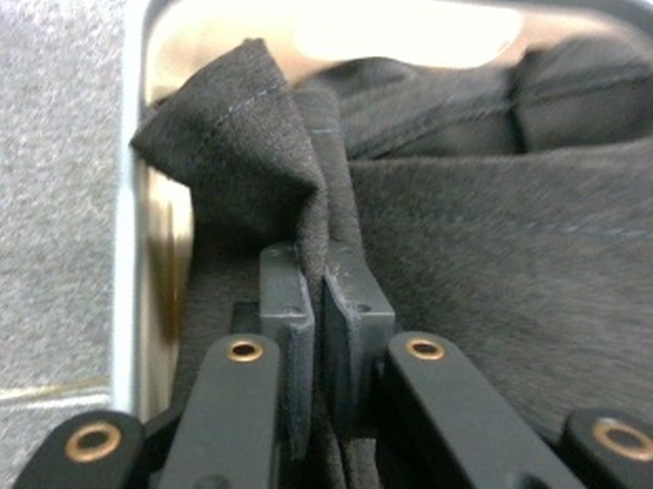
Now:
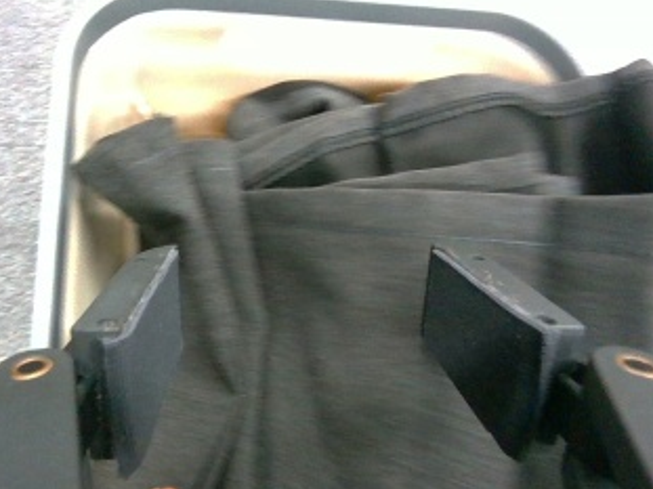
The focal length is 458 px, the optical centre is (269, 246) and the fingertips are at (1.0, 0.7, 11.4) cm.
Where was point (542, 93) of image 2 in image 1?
out of view
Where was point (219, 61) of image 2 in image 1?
[289, 32]
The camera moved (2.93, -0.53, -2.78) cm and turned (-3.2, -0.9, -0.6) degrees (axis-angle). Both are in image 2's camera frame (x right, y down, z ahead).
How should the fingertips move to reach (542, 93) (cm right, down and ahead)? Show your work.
In image 1: out of view, so can't triangulate
Estimated depth ≈ 17.0 cm
Right of the camera ≈ 10.3 cm
Down from the camera ≈ -5.7 cm
Offset = (right, down, depth) - fingertips = (10.3, -5.7, 17.0) - (1.0, 0.7, 11.4) = (9.3, -6.4, 5.6) cm
Between the fingers? no
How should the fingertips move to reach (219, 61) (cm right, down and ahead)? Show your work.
In image 1: (289, 32)
Lens distortion: small
Corrected for the turn = (289, 32) rotated by (3.2, 0.9, 0.6) degrees = (299, 0)
Disparity in x = 299 - 219 = 80 px
Pixels from centre = 299 - 269 = 30 px
Depth = (focal length * move right - pixels from centre * move ahead) / disparity = (458 * 2.93 - 30 * (-2.78)) / 80 = (1341.94 - (-83.4)) / 80 = 1425.34 / 80 = 17.8 cm
Right of the camera = (x - centre x) * depth / focal length = (219 - 269) * 17.8 / 458 = -1.9 cm
Down from the camera = (y - centre y) * depth / focal length = (61 - 246) * 17.8 / 458 = -7.2 cm
Offset = (right, down, depth) - fingertips = (-1.9, -7.2, 17.8) - (1.0, 0.7, 11.4) = (-2.9, -7.9, 6.4) cm
Between the fingers? no
